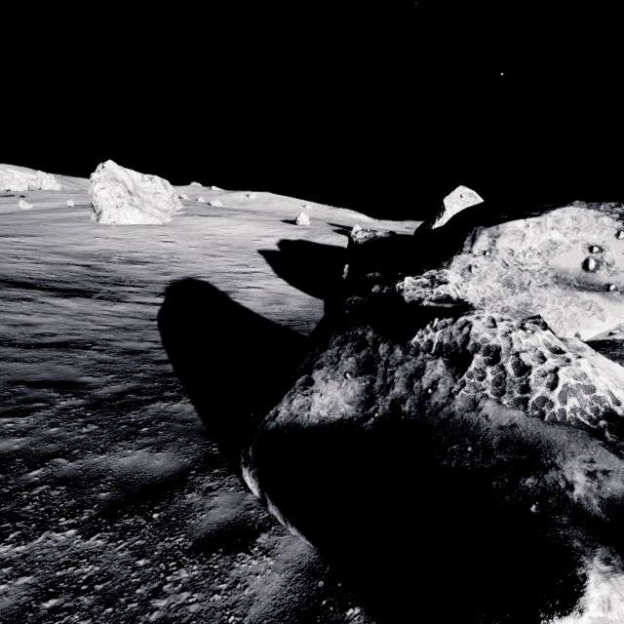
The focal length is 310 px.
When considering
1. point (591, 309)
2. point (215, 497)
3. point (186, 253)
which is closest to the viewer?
point (215, 497)

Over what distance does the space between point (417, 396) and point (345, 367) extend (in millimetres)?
998

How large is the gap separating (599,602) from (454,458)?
3.40ft

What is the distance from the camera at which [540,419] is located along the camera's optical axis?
8.30 feet

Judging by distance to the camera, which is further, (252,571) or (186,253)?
(186,253)

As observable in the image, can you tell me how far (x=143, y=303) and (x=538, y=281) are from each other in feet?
55.7

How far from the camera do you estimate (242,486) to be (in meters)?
3.85

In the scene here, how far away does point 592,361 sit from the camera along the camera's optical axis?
3.96 metres

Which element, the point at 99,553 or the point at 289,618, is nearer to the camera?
the point at 289,618

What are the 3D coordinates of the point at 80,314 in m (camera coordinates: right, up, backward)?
(-8.54, -0.09, -11.50)

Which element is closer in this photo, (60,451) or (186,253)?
(60,451)

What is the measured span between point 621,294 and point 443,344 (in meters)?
12.6

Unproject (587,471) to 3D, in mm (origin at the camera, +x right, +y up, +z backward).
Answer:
(1845, -1068, -2090)

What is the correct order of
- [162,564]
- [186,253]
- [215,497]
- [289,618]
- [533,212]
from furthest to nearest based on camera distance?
1. [186,253]
2. [533,212]
3. [215,497]
4. [162,564]
5. [289,618]

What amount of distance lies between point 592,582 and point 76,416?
6253 millimetres

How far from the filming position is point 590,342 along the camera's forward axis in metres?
13.1

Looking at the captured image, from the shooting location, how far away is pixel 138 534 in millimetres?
3055

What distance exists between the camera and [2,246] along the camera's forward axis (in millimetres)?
21641

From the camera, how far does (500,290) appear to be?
41.3ft

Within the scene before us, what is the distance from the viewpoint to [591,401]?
99.3 inches

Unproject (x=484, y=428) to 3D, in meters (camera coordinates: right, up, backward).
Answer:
(1.43, -0.97, -2.59)

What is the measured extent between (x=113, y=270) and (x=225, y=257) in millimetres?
10696

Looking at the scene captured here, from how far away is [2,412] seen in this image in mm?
4863
